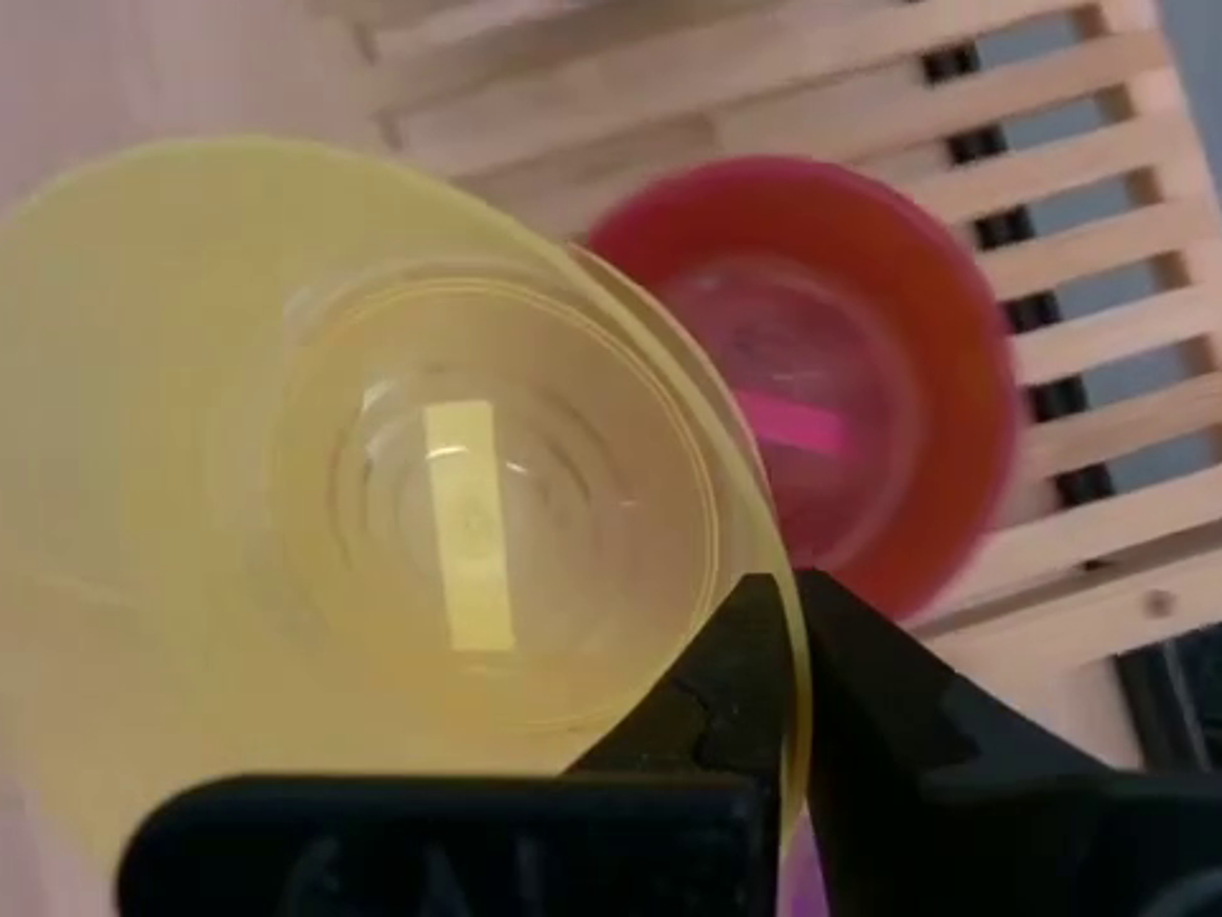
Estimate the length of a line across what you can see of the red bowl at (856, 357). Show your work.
Physical size ≈ 11.1 cm
Edge pixels: (721, 161), (974, 553)
Size in the image = √((974 − 721)² + (553 − 161)²) = 467 px
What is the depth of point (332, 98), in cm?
24.6
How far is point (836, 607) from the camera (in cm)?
9.2
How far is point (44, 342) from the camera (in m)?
0.115
